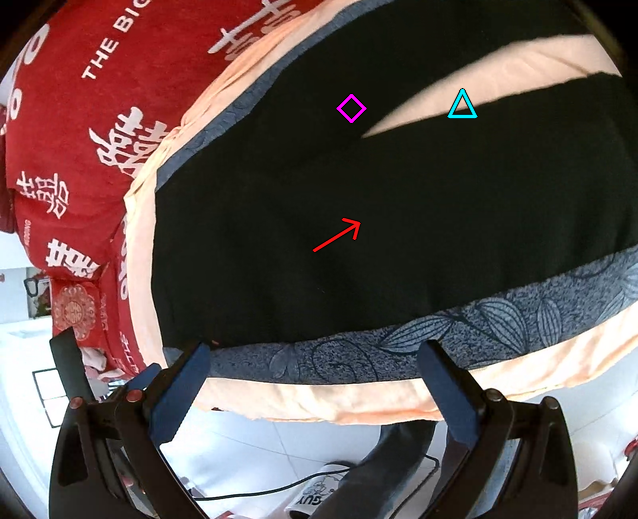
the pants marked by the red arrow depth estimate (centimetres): 13.9
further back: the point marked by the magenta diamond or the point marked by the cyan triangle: point marked by the magenta diamond
